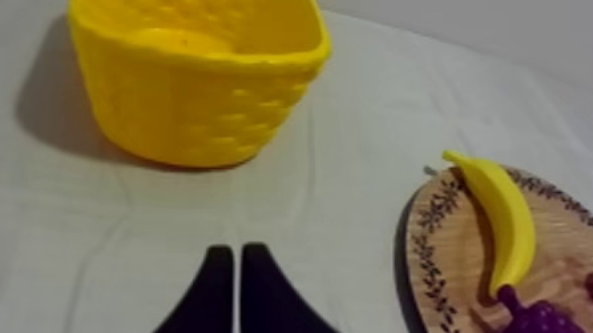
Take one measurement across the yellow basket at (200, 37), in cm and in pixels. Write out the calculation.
Actual size ≈ 17.6 cm
Edges: (69, 14), (306, 85)
Size in the image = sqrt((306 - 69)^2 + (85 - 14)^2) = 247 px
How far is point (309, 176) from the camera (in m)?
0.438
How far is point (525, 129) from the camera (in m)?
0.591
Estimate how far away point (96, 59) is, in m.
0.338
